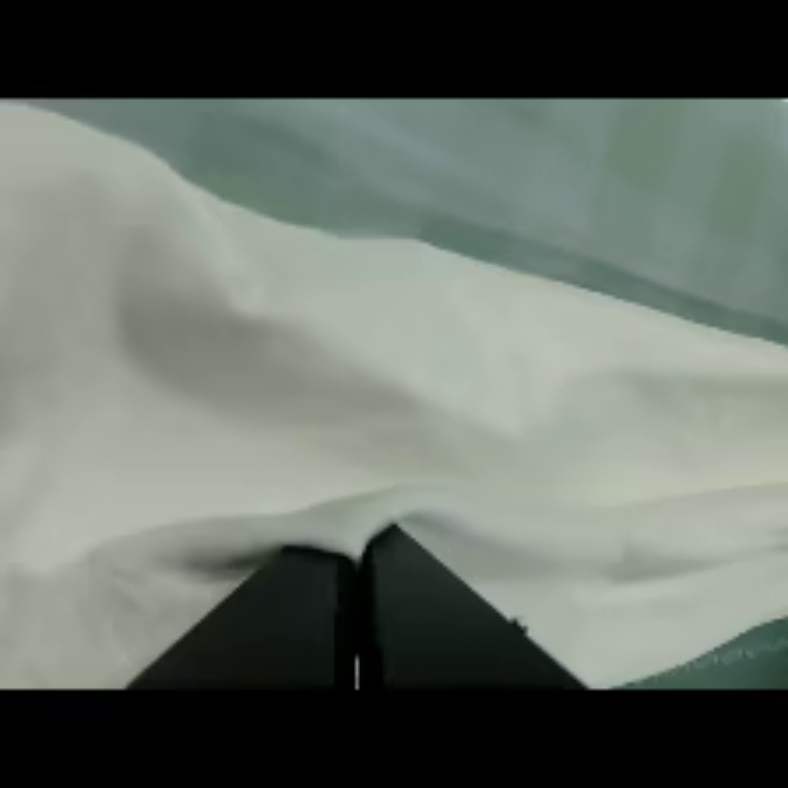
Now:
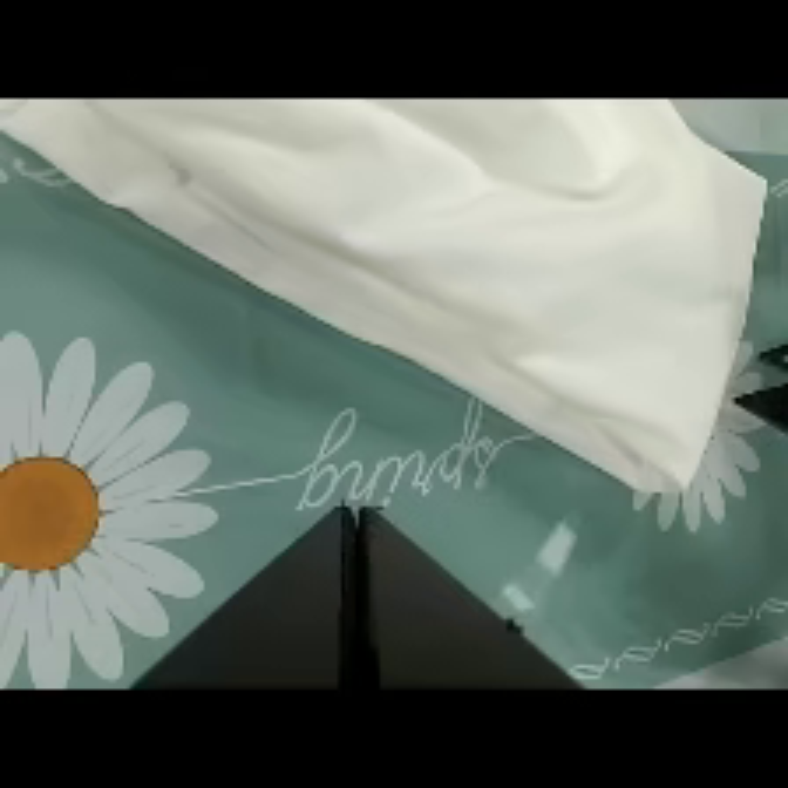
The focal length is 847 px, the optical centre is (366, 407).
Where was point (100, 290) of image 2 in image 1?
out of view
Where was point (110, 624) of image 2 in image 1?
out of view
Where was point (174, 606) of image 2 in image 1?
out of view
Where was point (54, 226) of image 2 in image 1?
out of view
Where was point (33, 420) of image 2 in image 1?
out of view
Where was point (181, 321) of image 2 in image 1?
out of view
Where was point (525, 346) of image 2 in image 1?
out of view
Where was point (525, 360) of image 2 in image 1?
out of view
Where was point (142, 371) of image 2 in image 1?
out of view
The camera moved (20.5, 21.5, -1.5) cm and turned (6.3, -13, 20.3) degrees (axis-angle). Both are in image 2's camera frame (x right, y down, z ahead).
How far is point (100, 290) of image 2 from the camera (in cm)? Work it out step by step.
Match in image 1: out of view, so can't triangulate
Estimated depth ~ 29.3 cm
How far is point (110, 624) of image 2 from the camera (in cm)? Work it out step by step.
Match in image 1: out of view, so can't triangulate
Estimated depth ~ 29.1 cm
